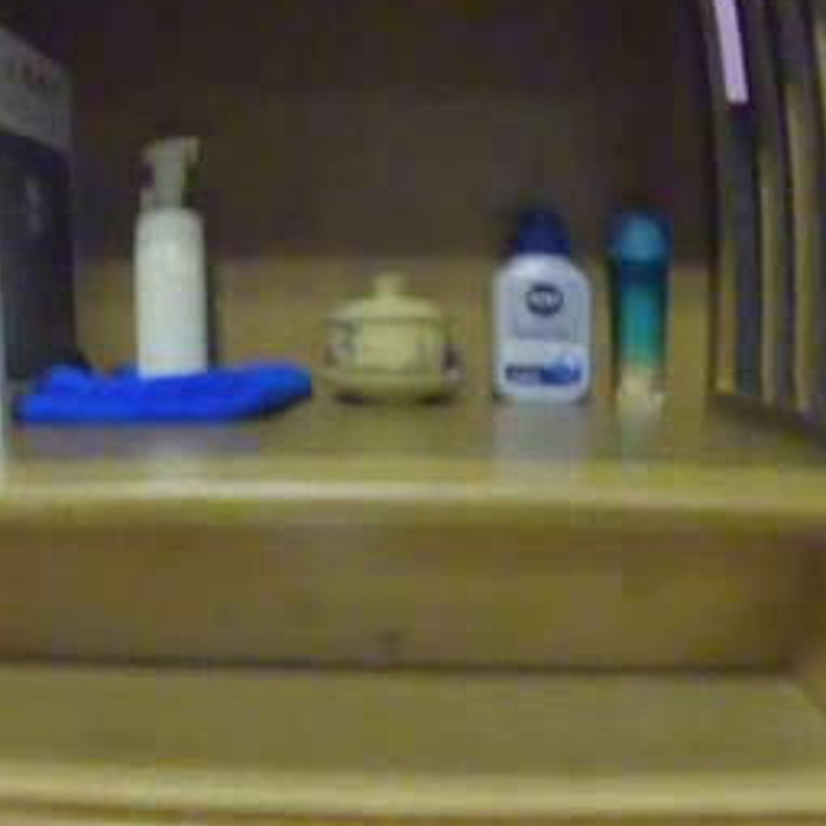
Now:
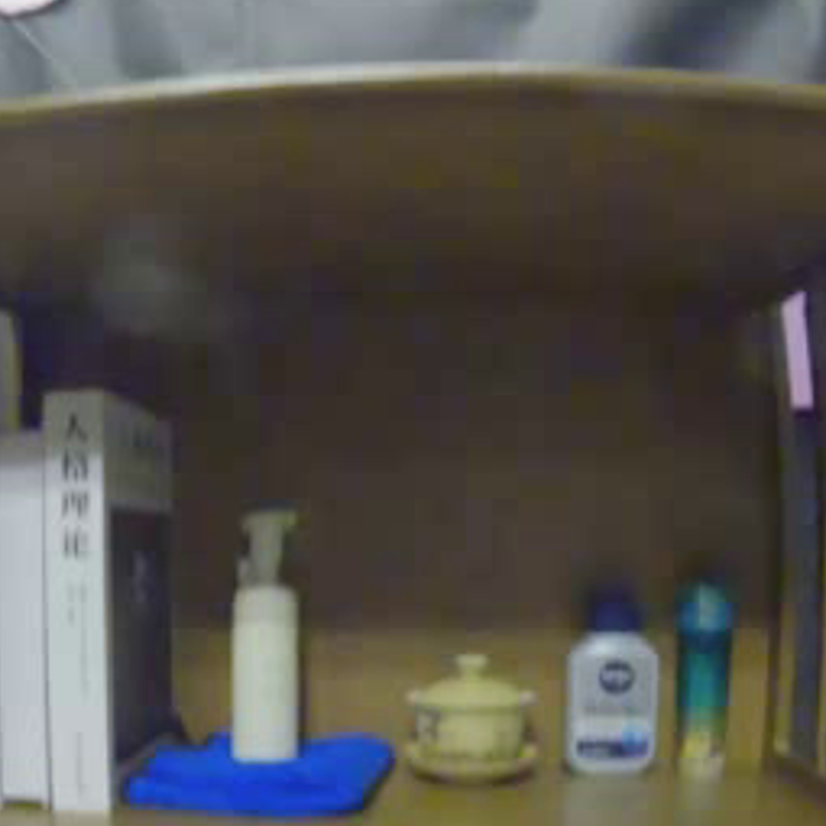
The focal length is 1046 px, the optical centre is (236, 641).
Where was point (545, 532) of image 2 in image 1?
[465, 169]
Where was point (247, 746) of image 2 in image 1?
[152, 365]
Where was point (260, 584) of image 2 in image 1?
[163, 209]
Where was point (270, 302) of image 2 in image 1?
out of view
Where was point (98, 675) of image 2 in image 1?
out of view
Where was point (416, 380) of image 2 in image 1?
[323, 24]
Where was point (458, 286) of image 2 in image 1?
out of view
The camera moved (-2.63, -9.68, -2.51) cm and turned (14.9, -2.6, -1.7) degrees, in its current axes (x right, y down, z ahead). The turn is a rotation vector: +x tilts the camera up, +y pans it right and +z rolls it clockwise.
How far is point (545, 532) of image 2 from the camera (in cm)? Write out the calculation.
Same point in image 1: (465, 169)
Lens distortion: too large to triangulate
Estimated depth ≈ 68.3 cm
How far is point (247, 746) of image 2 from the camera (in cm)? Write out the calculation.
Same point in image 1: (152, 365)
Lens distortion: too large to triangulate
Estimated depth ≈ 66.2 cm
